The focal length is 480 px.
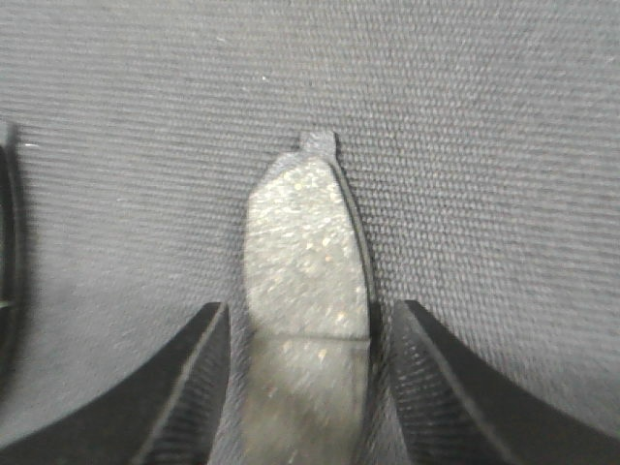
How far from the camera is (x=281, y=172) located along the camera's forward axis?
120mm

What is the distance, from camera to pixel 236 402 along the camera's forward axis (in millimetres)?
143

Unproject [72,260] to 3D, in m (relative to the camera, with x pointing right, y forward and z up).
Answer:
(-0.081, 0.164, -0.015)

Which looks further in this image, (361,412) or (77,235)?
(77,235)

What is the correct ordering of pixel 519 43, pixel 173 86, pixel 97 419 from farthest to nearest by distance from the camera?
pixel 173 86 → pixel 519 43 → pixel 97 419

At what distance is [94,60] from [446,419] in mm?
157

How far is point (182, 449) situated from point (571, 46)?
0.455ft

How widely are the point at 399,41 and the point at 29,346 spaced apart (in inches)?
6.15

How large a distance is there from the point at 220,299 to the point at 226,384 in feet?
0.13

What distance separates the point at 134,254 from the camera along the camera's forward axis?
6.30 inches

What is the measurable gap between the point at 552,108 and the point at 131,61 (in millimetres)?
134

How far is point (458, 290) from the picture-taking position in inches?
5.47

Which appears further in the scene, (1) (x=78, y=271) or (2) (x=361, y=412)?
(1) (x=78, y=271)

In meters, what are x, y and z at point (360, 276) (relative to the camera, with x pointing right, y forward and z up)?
(0.012, 0.116, -0.015)

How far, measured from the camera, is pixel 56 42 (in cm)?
17.0

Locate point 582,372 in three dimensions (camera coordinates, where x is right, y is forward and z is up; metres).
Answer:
(0.074, 0.132, -0.043)

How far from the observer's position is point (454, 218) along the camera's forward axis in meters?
0.14

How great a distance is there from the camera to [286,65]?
0.15m

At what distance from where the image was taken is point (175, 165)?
0.523 ft

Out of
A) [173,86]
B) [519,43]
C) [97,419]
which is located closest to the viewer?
[97,419]

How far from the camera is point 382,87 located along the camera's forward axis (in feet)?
0.48

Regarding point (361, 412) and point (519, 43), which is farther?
point (519, 43)

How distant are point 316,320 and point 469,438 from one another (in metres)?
0.05
